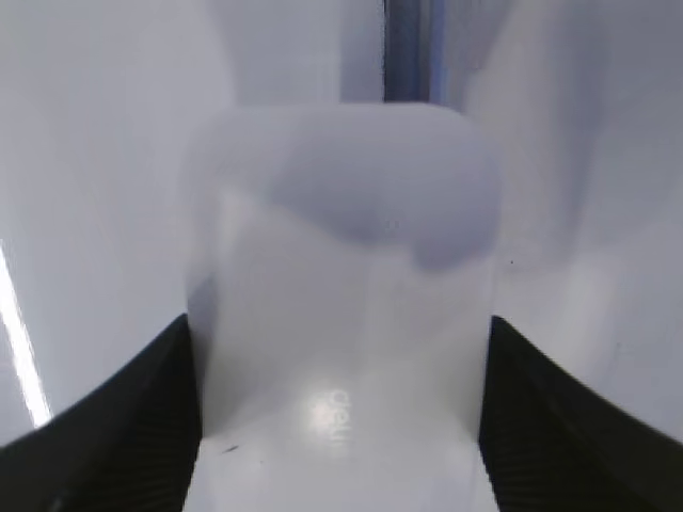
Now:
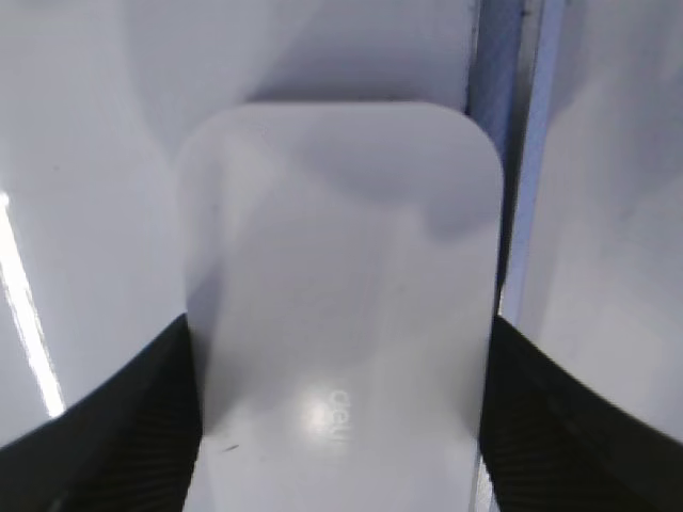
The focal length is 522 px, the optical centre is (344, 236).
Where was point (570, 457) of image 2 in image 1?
on the gripper
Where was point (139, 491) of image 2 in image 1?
on the gripper
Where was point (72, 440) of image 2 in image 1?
on the gripper
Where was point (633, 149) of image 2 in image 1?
[526, 38]
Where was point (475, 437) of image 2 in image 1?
moved
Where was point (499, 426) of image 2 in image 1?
on the gripper
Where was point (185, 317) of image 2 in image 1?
on the gripper
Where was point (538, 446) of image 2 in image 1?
on the gripper
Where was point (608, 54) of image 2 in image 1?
out of view
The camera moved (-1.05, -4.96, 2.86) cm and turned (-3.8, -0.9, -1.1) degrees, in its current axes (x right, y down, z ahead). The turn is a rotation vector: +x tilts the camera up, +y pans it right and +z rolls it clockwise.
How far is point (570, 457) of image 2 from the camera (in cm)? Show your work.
Same point in image 1: it moves with the camera, so can't triangulate
Depth ≈ 7.1 cm
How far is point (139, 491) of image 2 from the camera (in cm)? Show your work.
Same point in image 1: it moves with the camera, so can't triangulate
Depth ≈ 8.0 cm
